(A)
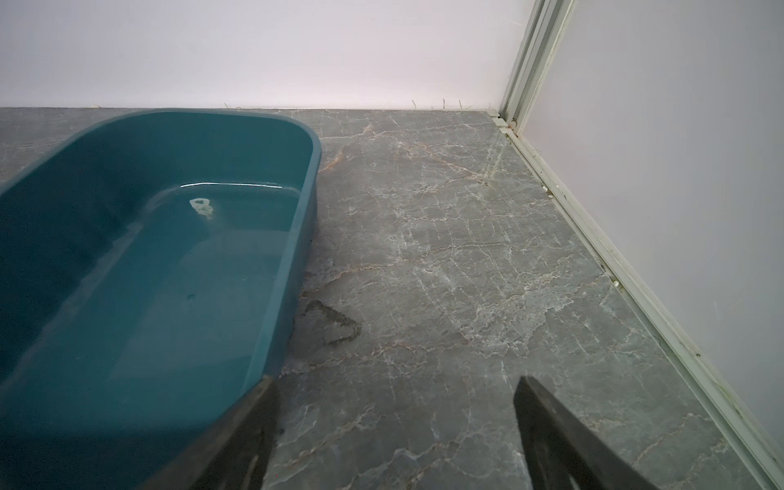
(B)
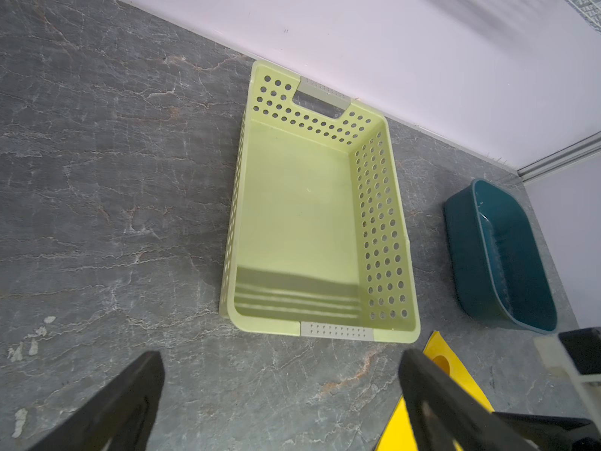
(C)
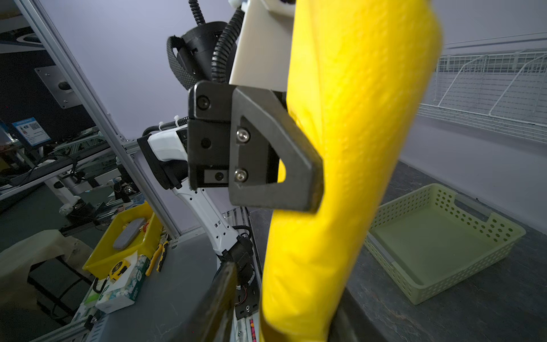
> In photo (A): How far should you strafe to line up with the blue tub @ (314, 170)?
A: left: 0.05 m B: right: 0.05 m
A
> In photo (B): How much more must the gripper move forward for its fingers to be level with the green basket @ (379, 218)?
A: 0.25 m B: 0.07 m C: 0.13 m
A
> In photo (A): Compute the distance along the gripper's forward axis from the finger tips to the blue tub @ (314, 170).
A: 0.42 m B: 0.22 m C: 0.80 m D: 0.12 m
D
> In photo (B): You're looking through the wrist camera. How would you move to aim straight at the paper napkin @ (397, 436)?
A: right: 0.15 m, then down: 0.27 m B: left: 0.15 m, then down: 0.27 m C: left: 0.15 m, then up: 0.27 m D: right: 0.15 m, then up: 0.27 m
A
